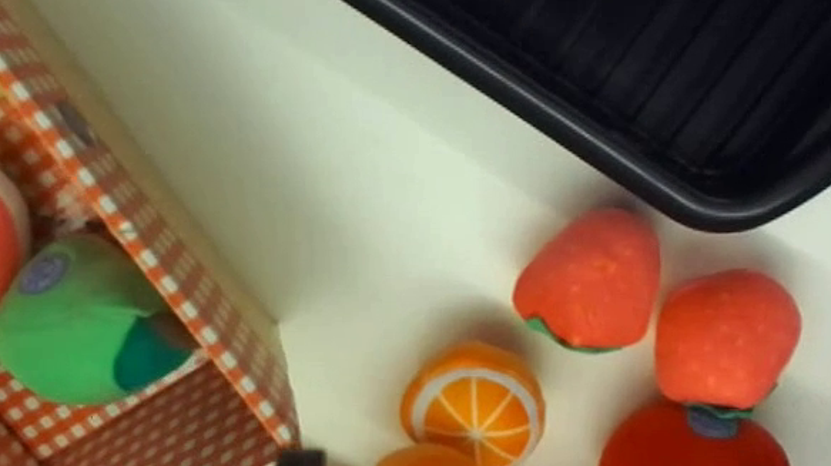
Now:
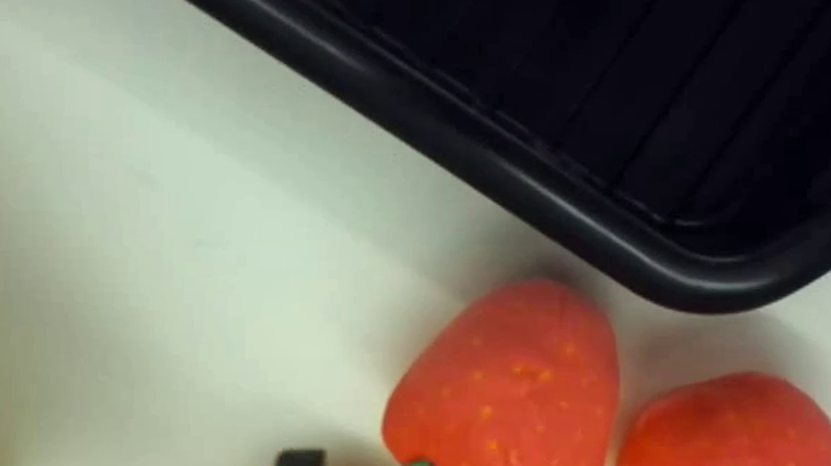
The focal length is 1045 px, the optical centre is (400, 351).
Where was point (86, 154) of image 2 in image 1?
[336, 123]
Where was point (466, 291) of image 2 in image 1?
[568, 213]
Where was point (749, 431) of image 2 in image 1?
[735, 304]
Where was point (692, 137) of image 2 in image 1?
[716, 118]
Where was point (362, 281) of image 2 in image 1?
[503, 204]
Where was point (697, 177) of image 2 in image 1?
[719, 143]
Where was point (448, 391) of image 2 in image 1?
[553, 276]
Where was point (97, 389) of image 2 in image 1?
[336, 267]
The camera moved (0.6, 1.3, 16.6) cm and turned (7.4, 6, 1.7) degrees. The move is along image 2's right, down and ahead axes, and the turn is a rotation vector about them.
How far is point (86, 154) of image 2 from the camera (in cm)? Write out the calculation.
Same point in image 1: (336, 123)
Lens distortion: small
Without the rotation = (336, 123) rotated by (-7.4, -6, -1.7) degrees = (223, 263)
Shift in x = 223 - 86 = 137 px
Pixels from centre = 223 - 400 = -177 px
Depth = (focal length * move right - pixels from centre * move ahead) / shift = (1045 * 0.6 - (-177) * 16.6) / 137 = (627 - (-2938.2)) / 137 = 3565.2 / 137 = 26.0 cm
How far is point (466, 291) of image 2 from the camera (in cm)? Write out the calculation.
Same point in image 1: (568, 213)
Lens distortion: small
Without the rotation = (568, 213) rotated by (-7.4, -6, -1.7) degrees = (454, 346)
Shift in y = 346 - 291 = 55 px
Pixels from centre = 346 - 351 = -5 px
Depth = (focal length * move down - pixels from centre * move ahead) / shift = (1045 * 1.3 - (-5) * 16.6) / 55 = (1358.5 - (-83)) / 55 = 1441.5 / 55 = 26.2 cm
